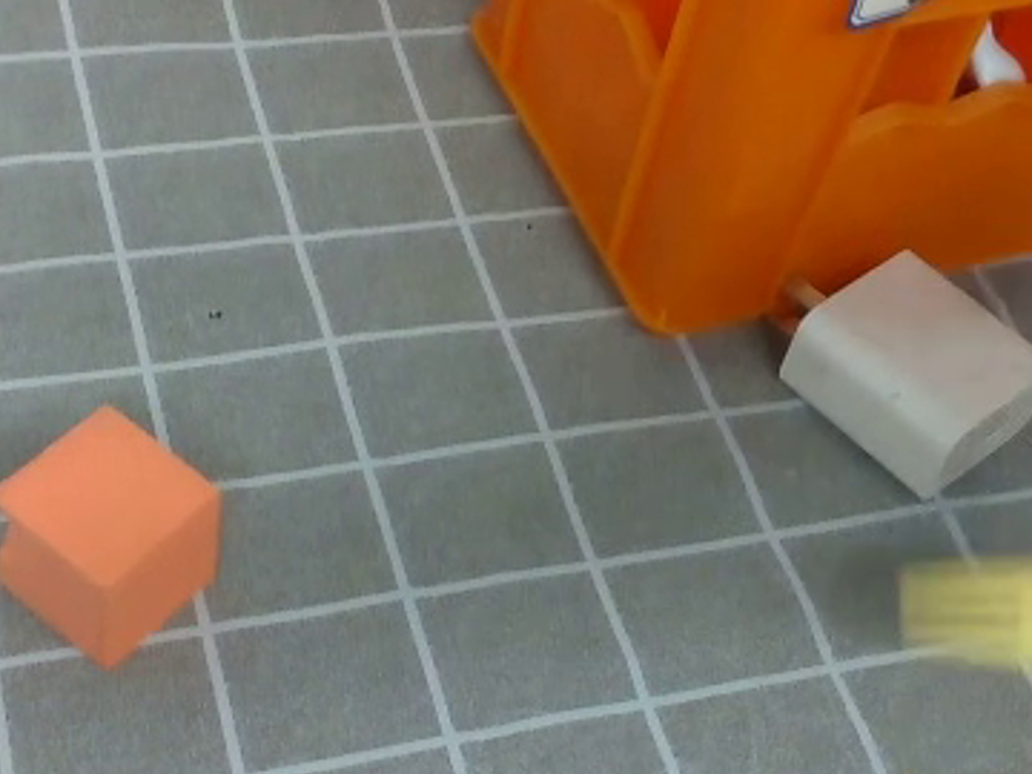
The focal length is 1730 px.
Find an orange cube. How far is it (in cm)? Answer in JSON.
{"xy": [113, 520], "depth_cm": 38.0}
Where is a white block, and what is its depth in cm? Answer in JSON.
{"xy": [898, 359], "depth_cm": 45.3}
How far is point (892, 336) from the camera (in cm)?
45.8
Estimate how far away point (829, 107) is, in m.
0.422
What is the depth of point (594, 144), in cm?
48.5
